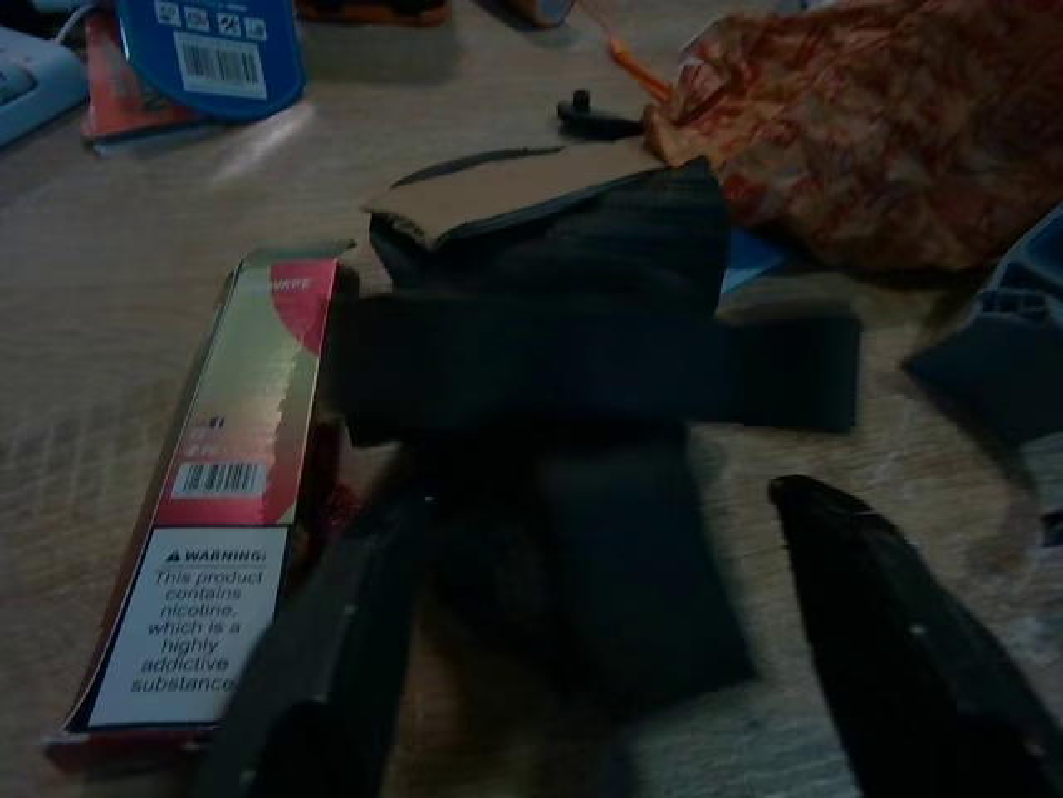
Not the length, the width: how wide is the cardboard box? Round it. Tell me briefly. 4 cm wide.
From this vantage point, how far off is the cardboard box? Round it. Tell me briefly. 14 cm.
